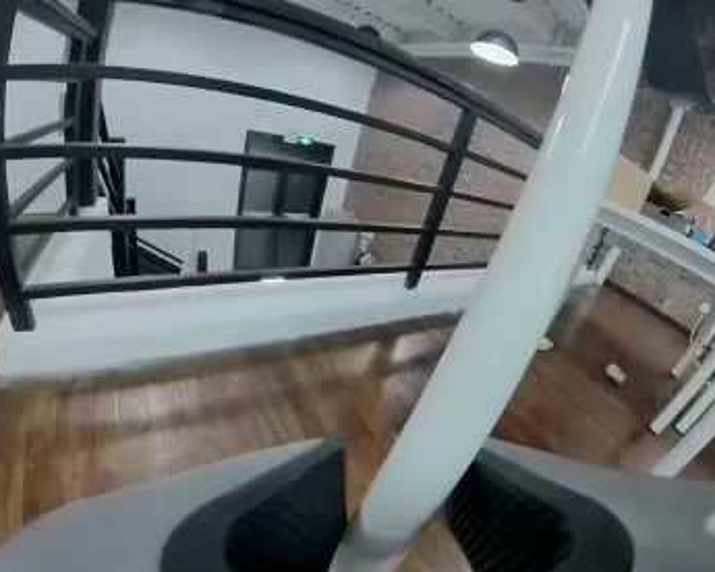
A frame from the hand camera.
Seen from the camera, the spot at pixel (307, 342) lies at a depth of 1.1 m.
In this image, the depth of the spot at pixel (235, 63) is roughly 4.6 m.
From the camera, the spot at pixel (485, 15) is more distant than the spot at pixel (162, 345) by 2.7 m.
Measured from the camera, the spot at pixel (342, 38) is 0.7 m away.
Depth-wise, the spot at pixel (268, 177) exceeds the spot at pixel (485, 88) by 2.2 m.
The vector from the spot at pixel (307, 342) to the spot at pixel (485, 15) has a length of 5.4 m.
